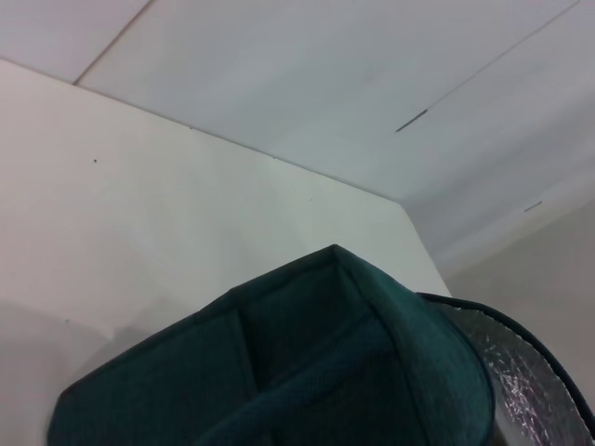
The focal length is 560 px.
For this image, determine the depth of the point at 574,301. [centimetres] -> 156.1
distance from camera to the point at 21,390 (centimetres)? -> 26.6
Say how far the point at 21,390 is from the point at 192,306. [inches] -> 5.5
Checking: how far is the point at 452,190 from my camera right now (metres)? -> 0.962
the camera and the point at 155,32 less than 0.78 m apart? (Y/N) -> Y.
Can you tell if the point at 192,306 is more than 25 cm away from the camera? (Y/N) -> Y.
